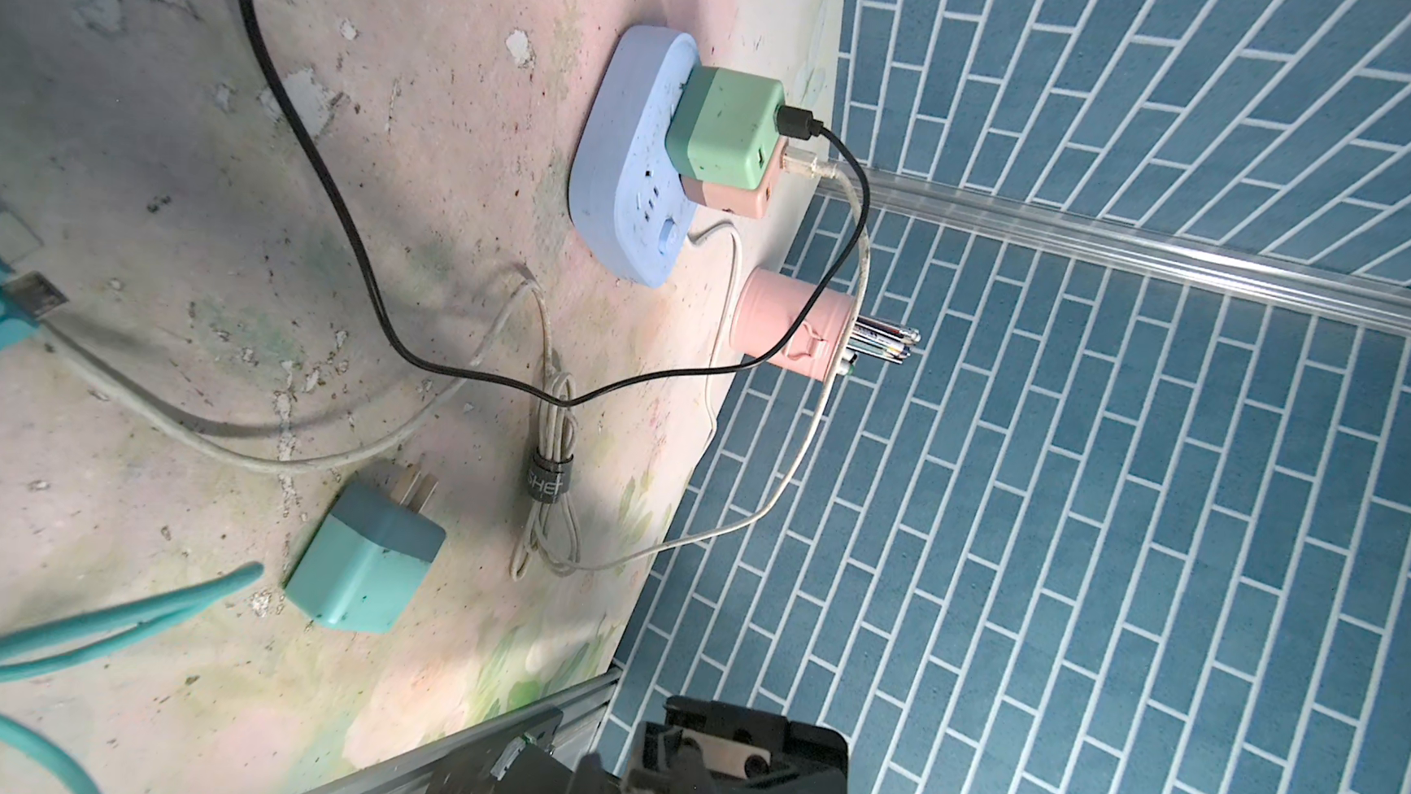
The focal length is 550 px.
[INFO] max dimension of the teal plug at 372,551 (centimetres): 6.7
